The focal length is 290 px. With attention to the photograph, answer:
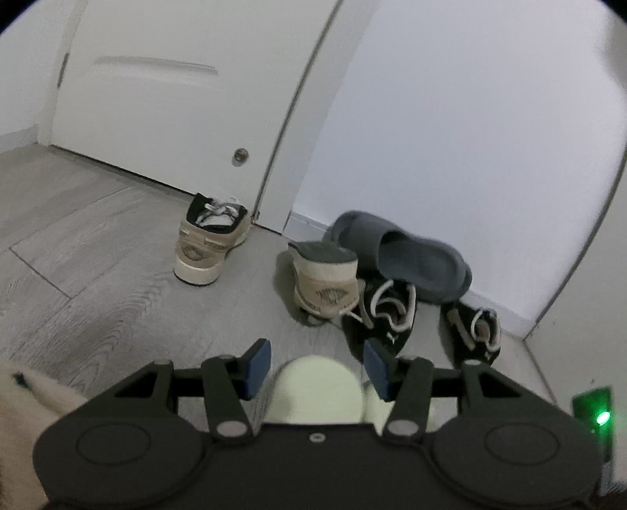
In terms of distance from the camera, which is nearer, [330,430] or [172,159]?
[330,430]

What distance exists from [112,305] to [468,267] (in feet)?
2.124

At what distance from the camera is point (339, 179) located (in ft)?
1.850

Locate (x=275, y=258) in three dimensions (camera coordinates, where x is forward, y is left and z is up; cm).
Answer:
(54.4, 8.5, 2.5)

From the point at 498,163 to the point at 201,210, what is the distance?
582 mm

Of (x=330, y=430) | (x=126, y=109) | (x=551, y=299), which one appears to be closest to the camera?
(x=330, y=430)

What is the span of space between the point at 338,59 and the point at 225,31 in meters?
0.253

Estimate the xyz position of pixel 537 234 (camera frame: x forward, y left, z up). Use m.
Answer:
(0.554, -0.520, 0.090)

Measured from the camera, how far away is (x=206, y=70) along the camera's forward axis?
47.2 cm

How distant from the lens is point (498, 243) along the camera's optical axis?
0.580m

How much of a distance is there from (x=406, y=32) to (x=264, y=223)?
20.03 inches

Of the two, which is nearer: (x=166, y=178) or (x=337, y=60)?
(x=337, y=60)

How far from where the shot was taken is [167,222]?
0.506 metres

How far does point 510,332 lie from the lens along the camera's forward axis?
0.672 metres

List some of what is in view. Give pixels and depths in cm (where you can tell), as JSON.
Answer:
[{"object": "upright beige sneaker", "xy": [208, 243], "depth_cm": 37.2}, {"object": "white wall", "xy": [470, 118], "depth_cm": 47.0}, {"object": "white door", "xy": [176, 98], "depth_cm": 50.3}, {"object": "white panel", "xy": [588, 275]}]

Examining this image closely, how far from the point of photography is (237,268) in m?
0.470

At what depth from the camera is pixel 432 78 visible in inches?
17.52

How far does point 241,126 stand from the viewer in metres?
0.525
